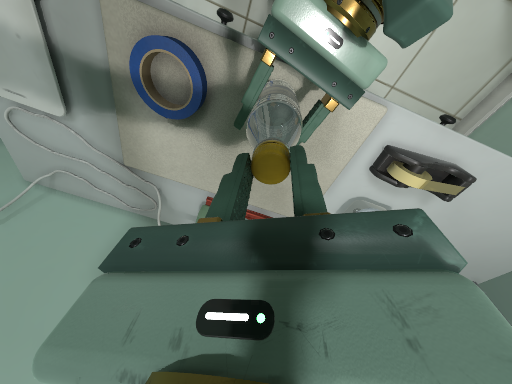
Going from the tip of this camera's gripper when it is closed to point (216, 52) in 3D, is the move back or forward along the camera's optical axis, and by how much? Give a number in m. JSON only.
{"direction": "forward", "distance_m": 0.128}

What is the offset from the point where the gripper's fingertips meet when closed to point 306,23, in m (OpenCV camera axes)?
(0.029, -0.113, 0.002)

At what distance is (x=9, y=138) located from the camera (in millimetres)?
432

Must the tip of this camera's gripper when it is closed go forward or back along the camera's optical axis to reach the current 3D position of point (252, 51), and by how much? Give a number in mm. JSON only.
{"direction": "forward", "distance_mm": 125}

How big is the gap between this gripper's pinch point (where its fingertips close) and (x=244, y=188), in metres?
0.042

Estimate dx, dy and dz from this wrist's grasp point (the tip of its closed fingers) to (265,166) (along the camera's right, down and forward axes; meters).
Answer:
(-0.005, 0.006, -0.010)

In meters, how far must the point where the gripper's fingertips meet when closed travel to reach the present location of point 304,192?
0.063

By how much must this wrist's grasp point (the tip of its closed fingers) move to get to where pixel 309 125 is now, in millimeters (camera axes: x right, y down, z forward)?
(50, -52, 65)

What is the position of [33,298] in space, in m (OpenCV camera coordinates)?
(-0.428, 0.205, 0.357)

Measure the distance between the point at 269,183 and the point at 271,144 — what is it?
3.0 centimetres

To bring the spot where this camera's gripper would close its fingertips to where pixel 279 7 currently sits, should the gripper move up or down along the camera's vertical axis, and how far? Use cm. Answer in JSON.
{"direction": "up", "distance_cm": 12.2}

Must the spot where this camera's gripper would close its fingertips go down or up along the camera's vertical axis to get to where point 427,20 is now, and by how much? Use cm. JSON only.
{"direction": "up", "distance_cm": 6.5}

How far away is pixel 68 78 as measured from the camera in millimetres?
337

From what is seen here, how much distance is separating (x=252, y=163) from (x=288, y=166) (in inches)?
1.06

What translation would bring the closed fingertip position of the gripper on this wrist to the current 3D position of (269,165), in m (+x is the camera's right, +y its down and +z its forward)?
(-0.002, 0.006, -0.011)

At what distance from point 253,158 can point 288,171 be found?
0.092 ft

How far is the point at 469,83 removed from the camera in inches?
36.25

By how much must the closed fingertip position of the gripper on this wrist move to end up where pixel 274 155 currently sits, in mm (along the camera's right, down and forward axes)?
(1, -1, -17)

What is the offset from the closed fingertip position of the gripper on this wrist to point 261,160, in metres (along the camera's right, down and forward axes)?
(-0.008, 0.002, -0.013)

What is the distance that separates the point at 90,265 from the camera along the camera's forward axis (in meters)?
0.426
